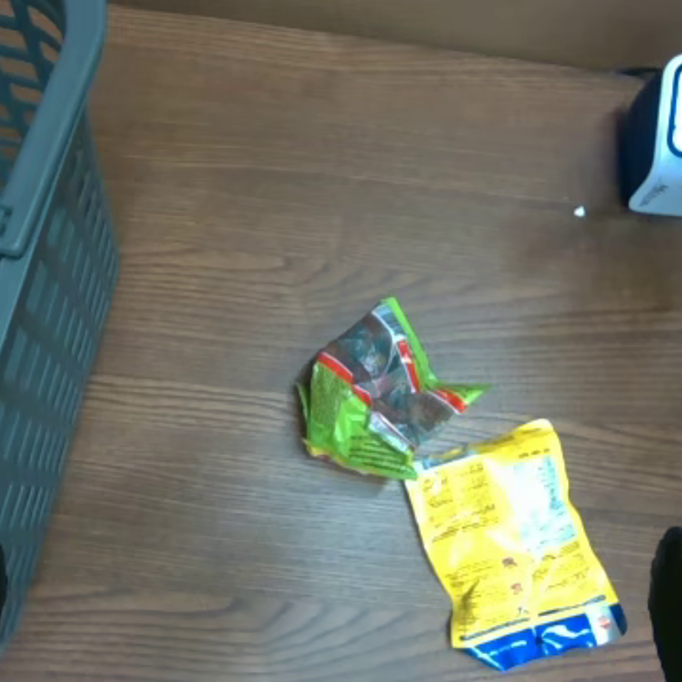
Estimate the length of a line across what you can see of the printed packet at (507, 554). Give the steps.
Actual span ~ 12.3 cm
Opposite edges: (441, 579), (581, 528)
Apparent span = sqrt((581 - 441)**2 + (579 - 528)**2) = 149 px
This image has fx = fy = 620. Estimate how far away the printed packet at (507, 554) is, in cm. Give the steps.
Distance = focal length * actual span / apparent span = 620 * 12.3 / 149 = 51.2 cm
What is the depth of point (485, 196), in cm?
58.9
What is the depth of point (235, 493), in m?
0.49
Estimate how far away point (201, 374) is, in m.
0.52
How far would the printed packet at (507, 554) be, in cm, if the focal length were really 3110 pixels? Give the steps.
Distance = focal length * actual span / apparent span = 3110 * 12.3 / 149 = 256.7 cm
